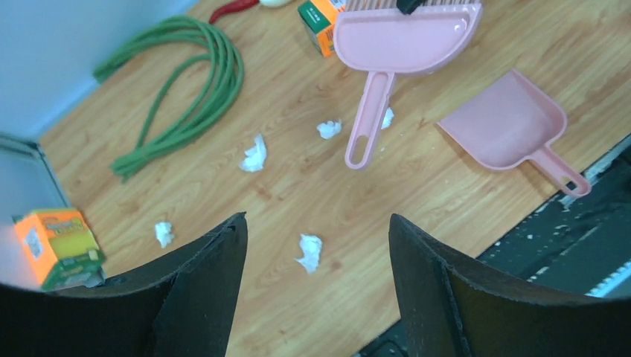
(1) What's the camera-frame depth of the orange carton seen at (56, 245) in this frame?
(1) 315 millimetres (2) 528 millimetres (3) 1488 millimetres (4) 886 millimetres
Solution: (2)
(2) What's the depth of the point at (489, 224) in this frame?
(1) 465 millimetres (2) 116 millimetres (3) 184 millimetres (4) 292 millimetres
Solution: (1)
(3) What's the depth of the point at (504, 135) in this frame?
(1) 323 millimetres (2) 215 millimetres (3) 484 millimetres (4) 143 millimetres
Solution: (3)
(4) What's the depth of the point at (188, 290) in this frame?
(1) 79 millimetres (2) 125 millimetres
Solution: (1)
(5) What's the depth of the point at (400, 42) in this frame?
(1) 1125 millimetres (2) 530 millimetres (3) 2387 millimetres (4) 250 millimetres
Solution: (4)
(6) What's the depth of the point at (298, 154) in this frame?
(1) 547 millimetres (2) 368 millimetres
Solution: (1)
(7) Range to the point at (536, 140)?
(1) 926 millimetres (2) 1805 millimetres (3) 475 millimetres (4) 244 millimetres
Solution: (3)
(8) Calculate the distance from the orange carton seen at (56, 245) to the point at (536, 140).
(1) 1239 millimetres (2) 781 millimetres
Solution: (2)
